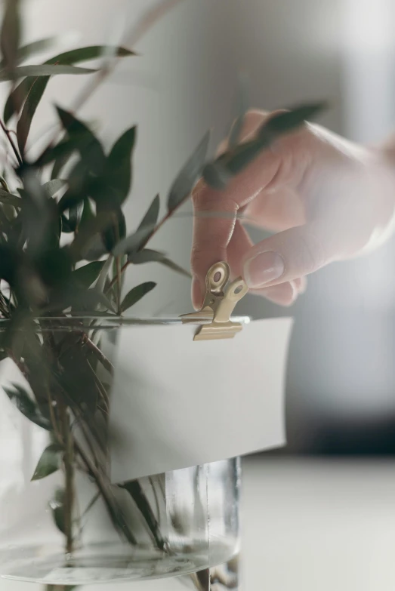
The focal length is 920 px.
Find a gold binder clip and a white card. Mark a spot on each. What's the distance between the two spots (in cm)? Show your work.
Gold binder clip: pixel (217, 306), depth ≈ 36.1 cm
White card: pixel (196, 396), depth ≈ 36.2 cm
Offset across the image ≈ 3.7 cm
Depth offset = 36.2 − 36.1 = 0.1 cm
Total distance = √(offset across the image² + depth offset²) = √(3.7² + 0.1²) = 3.7 cm
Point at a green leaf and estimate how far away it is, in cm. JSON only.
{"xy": [88, 53], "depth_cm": 36.4}
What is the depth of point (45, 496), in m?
0.345
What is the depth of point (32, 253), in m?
0.324
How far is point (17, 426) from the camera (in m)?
0.350
